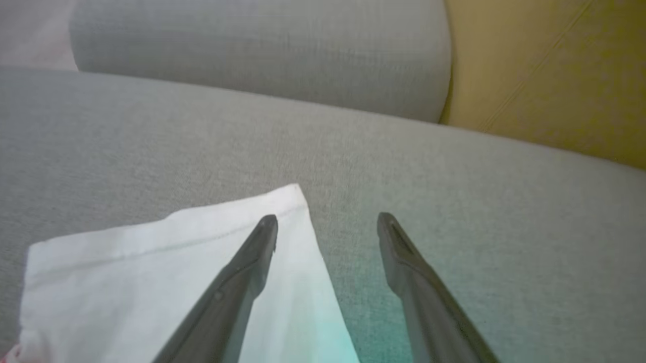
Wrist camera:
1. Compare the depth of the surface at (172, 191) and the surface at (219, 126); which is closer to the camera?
The surface at (172, 191).
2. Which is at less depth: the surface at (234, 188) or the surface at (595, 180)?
The surface at (234, 188).
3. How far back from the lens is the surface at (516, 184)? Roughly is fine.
17 cm.
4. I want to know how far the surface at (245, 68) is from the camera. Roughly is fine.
32 cm.
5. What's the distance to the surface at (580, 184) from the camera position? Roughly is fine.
17 cm.
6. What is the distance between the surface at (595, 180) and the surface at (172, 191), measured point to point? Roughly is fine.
30 cm.
